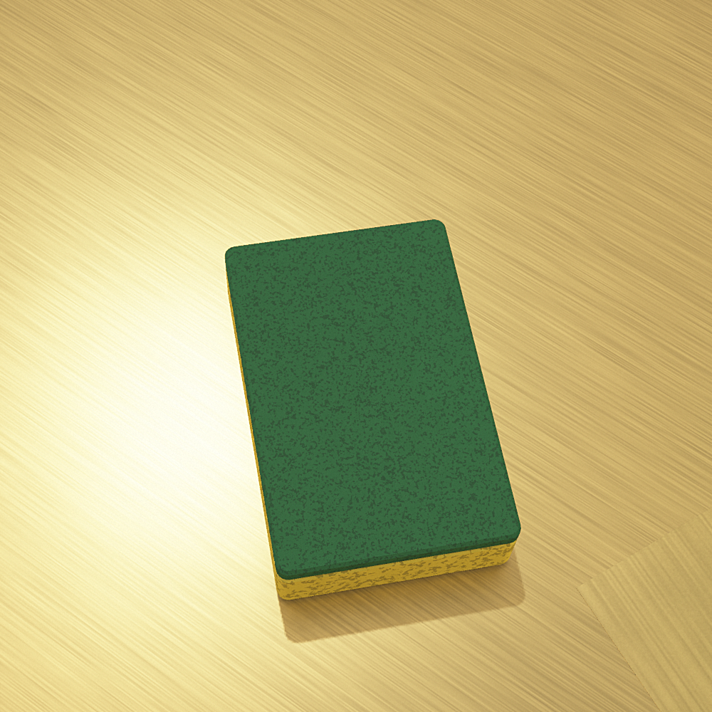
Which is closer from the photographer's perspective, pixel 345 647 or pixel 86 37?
pixel 345 647

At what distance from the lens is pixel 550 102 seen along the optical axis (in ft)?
1.677

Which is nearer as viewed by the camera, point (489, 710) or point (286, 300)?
point (489, 710)

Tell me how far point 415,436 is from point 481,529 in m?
0.035

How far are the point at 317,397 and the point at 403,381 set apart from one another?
27 millimetres

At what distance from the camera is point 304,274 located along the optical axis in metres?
0.442

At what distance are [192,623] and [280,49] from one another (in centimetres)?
22.3

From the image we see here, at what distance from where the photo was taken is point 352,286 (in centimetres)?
44.1

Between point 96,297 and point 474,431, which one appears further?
point 96,297

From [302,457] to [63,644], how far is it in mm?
91

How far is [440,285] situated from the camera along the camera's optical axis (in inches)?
17.40

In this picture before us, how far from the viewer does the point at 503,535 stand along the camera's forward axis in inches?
15.90

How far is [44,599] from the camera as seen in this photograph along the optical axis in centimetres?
41.7

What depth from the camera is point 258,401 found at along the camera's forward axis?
42.1 cm

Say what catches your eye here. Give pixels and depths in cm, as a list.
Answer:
- sponge (367,410): 42.1 cm

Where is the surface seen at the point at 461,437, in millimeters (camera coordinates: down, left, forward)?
(25, -32, 418)

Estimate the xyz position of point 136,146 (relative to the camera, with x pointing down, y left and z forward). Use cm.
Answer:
(-7.6, 8.0, 49.5)

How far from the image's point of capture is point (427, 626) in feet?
1.370
